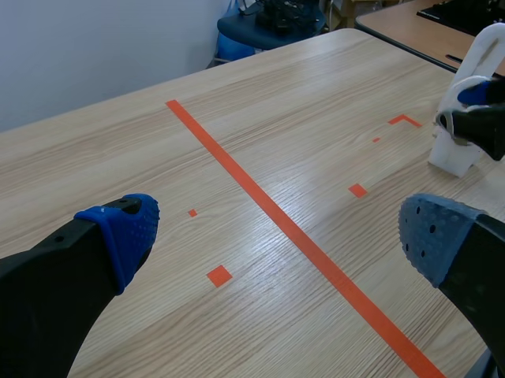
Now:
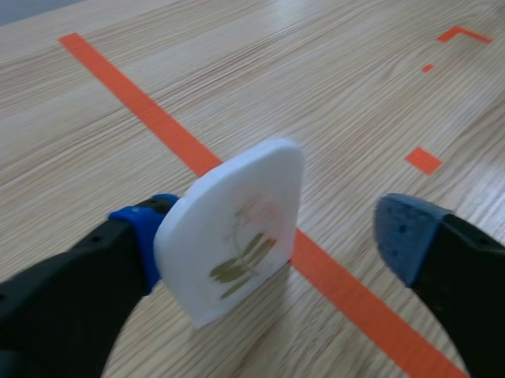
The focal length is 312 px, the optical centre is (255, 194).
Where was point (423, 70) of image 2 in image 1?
[373, 141]
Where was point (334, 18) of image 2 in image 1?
[328, 103]
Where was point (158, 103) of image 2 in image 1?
[222, 146]
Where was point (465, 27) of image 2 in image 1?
[408, 115]
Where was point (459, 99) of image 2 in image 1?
[389, 160]
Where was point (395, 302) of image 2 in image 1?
[325, 250]
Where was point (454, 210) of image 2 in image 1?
[366, 215]
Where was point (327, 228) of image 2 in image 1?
[300, 216]
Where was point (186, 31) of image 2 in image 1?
[238, 104]
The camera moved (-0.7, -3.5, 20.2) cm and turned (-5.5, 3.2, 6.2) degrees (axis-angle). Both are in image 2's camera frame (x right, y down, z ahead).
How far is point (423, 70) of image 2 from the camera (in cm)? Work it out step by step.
Match in image 1: (373, 141)
Lens distortion: small
Without the rotation = (373, 141) rotated by (5.5, -3.2, -6.2) degrees = (348, 99)
Parallax in x = 348 - 423 = -75 px
Pixels from centre = 348 - 255 = 93 px
Depth = (focal length · move right - pixels from centre · move ahead) / parallax = (312 · (-0.7) - 93 · 20.2) / (-75) = (-218.4 - 1878.6) / (-75) = -2097 / (-75) = 28.0 cm
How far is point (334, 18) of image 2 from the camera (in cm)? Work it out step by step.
Match in image 1: (328, 103)
Lens distortion: small
Without the rotation = (328, 103) rotated by (5.5, -3.2, -6.2) degrees = (300, 64)
Parallax in y = 64 - 18 = 46 px
Pixels from centre = 64 - 194 = -130 px
Depth = (focal length · move down - pixels from centre · move ahead) / parallax = (312 · (-3.5) - (-130) · 20.2) / 46 = (-1092 - (-2626)) / 46 = 1534 / 46 = 33.3 cm
